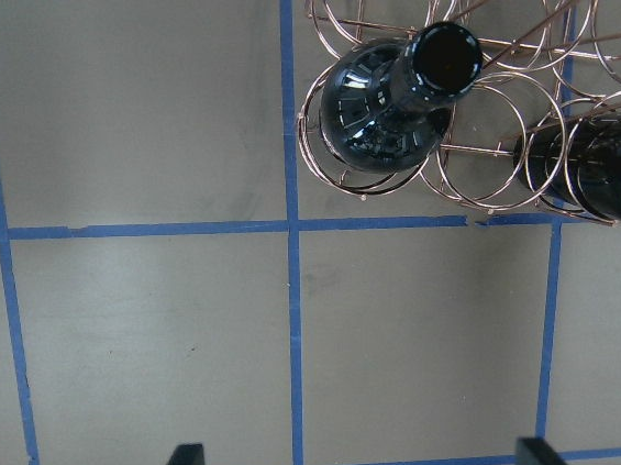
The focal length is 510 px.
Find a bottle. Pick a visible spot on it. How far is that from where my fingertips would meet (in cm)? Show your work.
Where the fingertips would meet: at (357, 451), depth ≈ 16.0 cm
Bottle: at (390, 90), depth ≈ 22.2 cm
Ahead = object depth - fingertip depth = 22.2 - 16.0 = 6.2 cm
Right of the fingertips ≈ 1.9 cm
Down from the fingertips ≈ -13.4 cm
Straight-line distance = √(ahead² + right² + down²) = √(6.2² + 1.9² + (-13.4)²) = 14.9 cm
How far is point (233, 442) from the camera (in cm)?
47.9
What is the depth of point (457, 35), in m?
0.179
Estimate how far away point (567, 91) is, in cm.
43.5
